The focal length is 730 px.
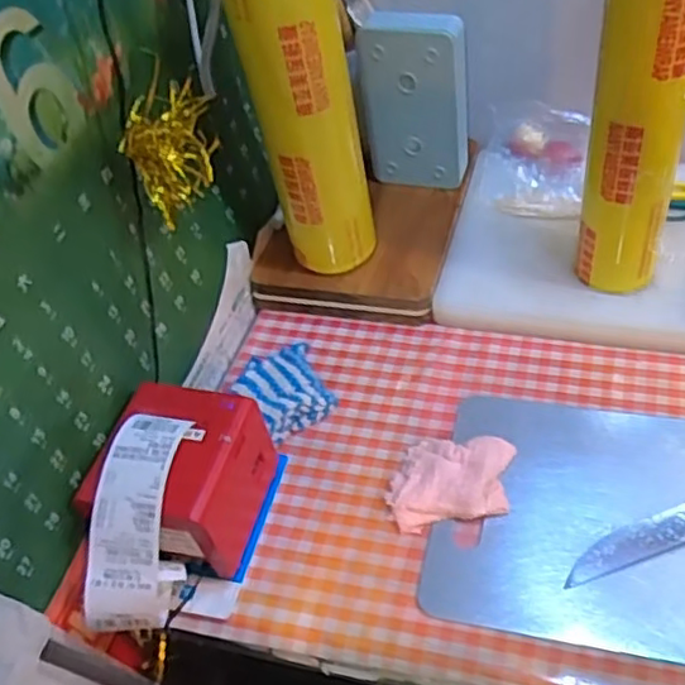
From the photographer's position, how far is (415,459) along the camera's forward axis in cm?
70.0

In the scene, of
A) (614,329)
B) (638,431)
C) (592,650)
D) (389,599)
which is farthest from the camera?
(614,329)

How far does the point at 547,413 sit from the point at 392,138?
42.2 cm

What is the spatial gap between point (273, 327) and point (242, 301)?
0.05 m

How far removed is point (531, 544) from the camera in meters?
0.63

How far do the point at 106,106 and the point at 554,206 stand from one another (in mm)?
523

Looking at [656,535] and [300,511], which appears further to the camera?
[300,511]

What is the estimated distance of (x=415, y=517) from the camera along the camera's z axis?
2.168 feet

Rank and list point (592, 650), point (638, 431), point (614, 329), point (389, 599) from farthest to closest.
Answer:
point (614, 329) → point (638, 431) → point (389, 599) → point (592, 650)

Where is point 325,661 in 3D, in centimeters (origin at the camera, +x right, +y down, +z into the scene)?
(-1.4, 27.1, 61.0)

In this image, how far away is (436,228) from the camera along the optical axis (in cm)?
91.6

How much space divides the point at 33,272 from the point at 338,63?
1.121 feet

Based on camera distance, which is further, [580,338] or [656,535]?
[580,338]

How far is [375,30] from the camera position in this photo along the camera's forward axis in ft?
2.81

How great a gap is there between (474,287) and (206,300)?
298 millimetres

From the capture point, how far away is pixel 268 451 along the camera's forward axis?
0.70 m

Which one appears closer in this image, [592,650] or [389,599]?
[592,650]

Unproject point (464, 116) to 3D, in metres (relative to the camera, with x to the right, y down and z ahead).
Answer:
(0.149, -0.273, 0.887)

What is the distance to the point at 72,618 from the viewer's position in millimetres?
633

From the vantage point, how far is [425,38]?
0.83m

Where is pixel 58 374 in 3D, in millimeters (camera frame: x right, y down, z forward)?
(-221, 26, 600)

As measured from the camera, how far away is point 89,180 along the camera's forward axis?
0.64m

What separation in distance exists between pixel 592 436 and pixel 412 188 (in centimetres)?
42.4
